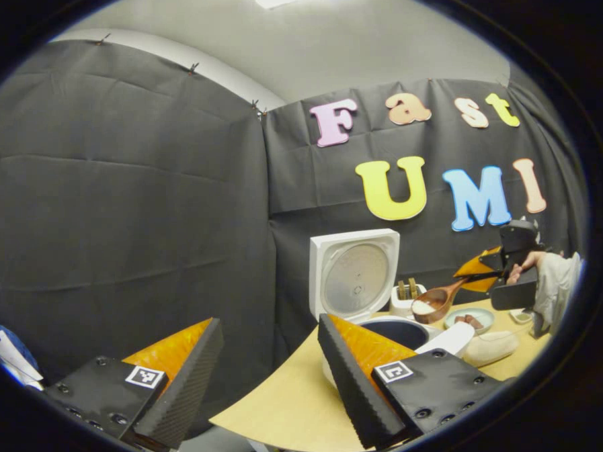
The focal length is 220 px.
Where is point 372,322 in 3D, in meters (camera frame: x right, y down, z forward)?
(0.217, 0.311, 0.539)

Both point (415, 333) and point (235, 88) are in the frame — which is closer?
point (415, 333)

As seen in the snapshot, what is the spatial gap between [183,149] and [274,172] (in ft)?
2.136

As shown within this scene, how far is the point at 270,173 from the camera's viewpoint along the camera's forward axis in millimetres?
1335

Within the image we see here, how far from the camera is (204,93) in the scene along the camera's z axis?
2.867ft

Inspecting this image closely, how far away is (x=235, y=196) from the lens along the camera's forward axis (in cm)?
104.4

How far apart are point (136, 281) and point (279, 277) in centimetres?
82.8

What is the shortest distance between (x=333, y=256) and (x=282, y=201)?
0.846 m

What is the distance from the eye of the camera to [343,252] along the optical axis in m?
0.495

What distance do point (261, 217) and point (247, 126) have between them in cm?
69.4

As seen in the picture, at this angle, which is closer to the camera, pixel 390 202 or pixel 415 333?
pixel 415 333

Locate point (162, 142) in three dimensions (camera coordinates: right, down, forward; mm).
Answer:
(-527, -378, 648)

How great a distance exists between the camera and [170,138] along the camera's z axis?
68.5 cm

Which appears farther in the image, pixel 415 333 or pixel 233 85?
pixel 233 85

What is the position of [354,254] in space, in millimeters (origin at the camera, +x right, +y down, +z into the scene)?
(131, 79, 510)

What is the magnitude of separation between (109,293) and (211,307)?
0.460 m

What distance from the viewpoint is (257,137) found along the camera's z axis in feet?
4.332

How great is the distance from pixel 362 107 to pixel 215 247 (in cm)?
122.7

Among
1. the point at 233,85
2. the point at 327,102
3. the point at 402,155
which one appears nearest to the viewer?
the point at 402,155

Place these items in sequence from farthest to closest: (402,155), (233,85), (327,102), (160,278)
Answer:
(233,85)
(327,102)
(402,155)
(160,278)

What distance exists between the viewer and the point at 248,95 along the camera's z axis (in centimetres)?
217.5

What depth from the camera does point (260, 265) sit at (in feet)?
3.751

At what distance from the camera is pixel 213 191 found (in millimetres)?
907
